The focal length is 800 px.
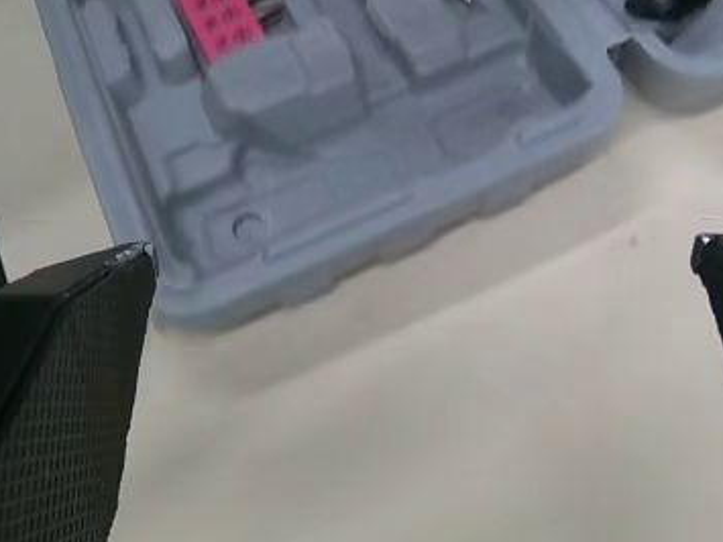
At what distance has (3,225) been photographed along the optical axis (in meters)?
0.203

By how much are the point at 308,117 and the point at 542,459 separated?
0.094 m

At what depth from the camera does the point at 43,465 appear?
6.7cm

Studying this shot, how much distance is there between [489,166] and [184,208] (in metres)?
0.073

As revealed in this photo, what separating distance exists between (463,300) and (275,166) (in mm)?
55

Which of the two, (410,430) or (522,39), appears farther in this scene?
(522,39)

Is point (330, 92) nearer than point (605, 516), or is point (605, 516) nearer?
point (605, 516)

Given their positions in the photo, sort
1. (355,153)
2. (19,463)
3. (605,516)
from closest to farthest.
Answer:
(19,463) → (605,516) → (355,153)

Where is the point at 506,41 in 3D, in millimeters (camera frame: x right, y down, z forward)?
(37, -58, 197)

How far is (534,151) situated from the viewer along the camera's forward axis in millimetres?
178

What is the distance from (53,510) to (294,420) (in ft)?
0.352

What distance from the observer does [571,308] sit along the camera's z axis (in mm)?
180

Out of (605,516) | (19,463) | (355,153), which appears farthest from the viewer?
(355,153)

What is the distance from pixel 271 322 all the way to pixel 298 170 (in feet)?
0.121

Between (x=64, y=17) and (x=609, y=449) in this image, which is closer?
(x=609, y=449)

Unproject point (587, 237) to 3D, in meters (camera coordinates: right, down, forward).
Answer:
(0.053, -0.008, 0.186)

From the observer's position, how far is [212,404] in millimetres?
178

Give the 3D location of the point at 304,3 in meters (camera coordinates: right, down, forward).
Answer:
(-0.015, -0.072, 0.209)

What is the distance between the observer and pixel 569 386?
0.173 m

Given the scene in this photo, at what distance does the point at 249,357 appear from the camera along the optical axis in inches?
7.16

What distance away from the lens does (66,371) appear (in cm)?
7.3

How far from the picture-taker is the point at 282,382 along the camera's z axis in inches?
7.05

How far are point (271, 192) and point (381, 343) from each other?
1.74 inches
